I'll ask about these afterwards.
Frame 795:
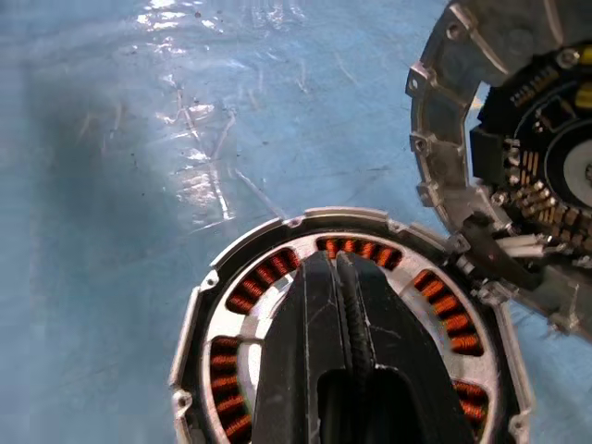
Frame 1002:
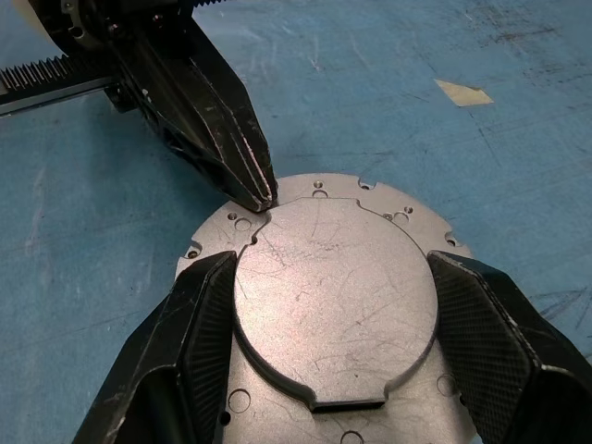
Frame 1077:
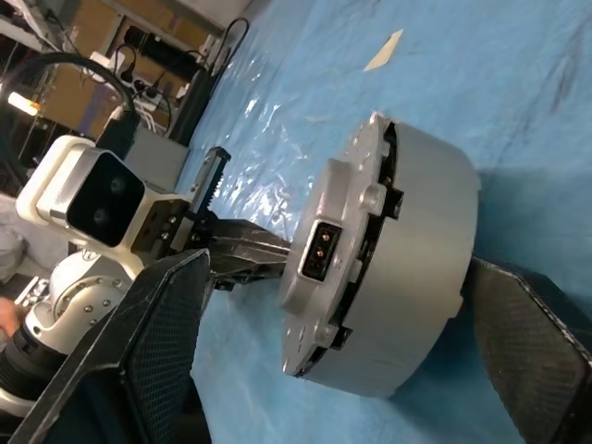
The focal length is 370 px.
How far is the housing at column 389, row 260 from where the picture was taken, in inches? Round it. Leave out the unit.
3

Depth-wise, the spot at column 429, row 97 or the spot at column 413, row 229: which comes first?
spot at column 413, row 229

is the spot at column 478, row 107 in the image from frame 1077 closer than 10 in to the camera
yes

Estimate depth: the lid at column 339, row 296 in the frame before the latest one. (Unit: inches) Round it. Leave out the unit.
4

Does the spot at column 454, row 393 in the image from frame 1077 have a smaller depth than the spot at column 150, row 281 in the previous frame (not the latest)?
yes

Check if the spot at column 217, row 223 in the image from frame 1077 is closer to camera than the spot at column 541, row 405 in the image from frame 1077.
no

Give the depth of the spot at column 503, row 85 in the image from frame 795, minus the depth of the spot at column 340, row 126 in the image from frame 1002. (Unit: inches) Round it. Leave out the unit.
-4

